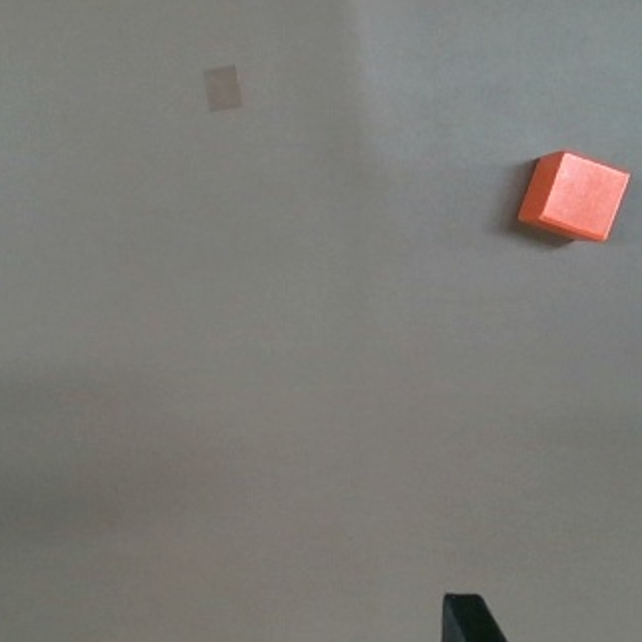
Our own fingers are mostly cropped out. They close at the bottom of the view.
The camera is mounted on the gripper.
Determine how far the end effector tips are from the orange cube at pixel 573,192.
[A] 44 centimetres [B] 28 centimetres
[A]
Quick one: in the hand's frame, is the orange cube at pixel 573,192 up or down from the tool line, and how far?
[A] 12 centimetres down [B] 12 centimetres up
[B]
